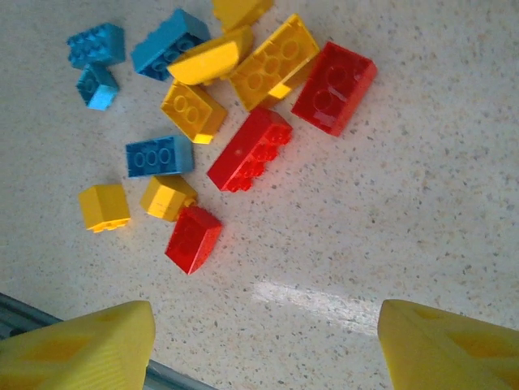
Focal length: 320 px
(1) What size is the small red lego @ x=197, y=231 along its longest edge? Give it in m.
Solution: Around 0.053 m, longest side.
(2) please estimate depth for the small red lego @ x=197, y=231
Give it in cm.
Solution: The depth is 25.7 cm.
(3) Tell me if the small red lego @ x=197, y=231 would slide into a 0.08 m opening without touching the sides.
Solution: yep
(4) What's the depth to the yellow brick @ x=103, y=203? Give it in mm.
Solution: Roughly 310 mm.
